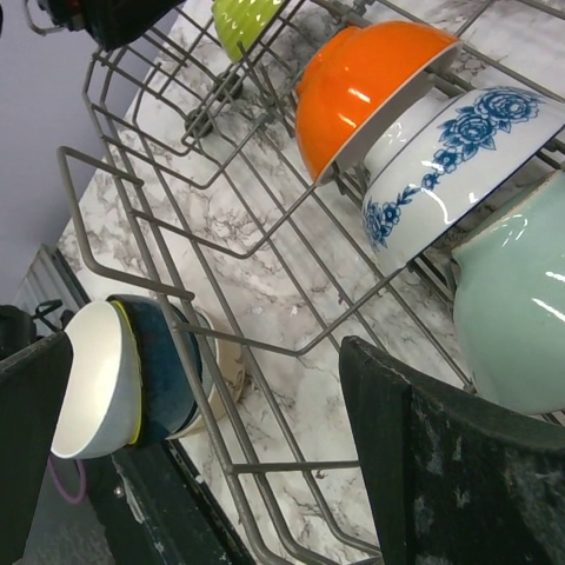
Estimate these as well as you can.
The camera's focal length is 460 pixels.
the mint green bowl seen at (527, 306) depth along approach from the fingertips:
2.1 cm
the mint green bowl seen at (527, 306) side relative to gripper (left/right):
right
